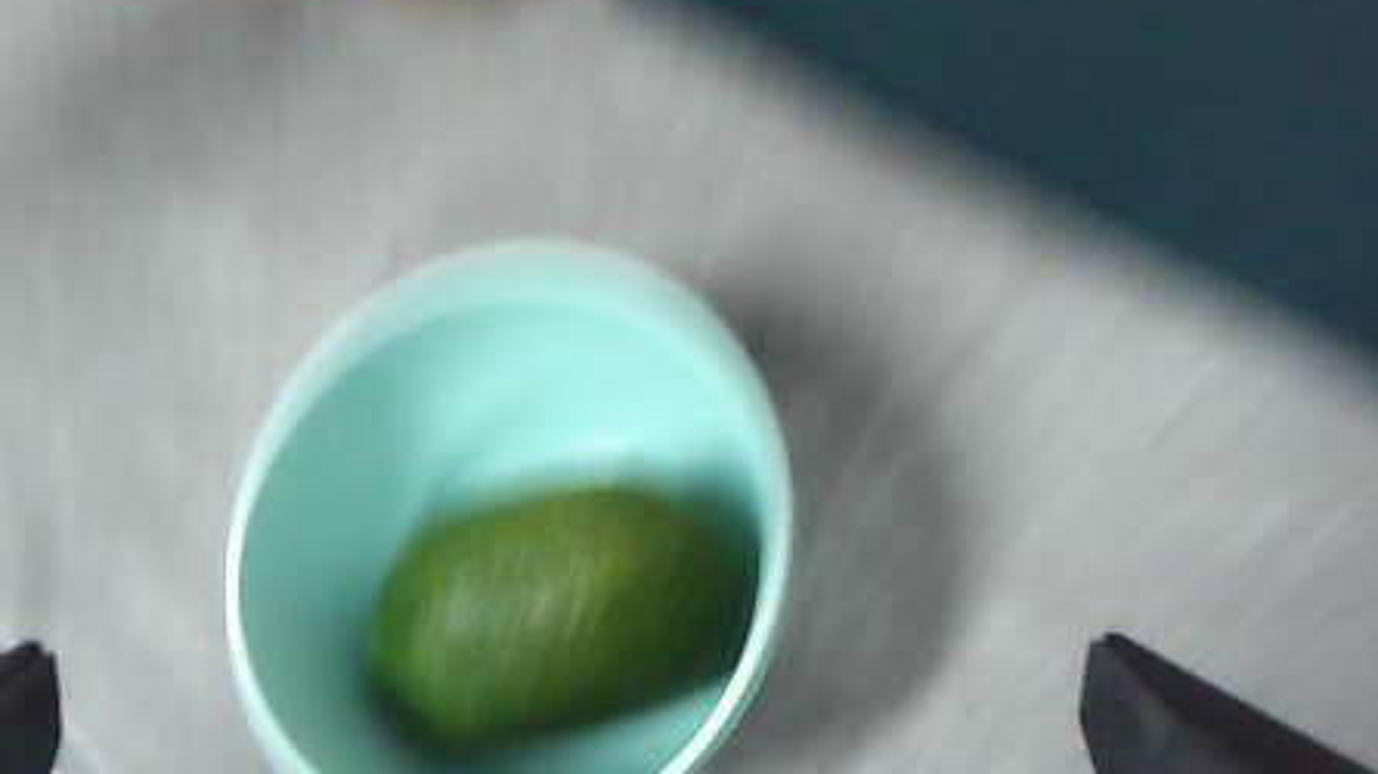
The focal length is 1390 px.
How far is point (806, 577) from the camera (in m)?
0.307
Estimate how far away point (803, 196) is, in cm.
34.0
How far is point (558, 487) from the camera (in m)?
0.285
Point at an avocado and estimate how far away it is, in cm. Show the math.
Location: (540, 614)
Opposite edges: (535, 498), (588, 721)
Size in the image = sqrt((588 - 535)**2 + (721 - 498)**2) = 229 px
Real size ~ 4.6 cm
Depth = focal length * real size / size in the image = 1390 * 4.6 / 229 = 27.9 cm
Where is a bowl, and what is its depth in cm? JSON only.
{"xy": [527, 366], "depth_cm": 30.9}
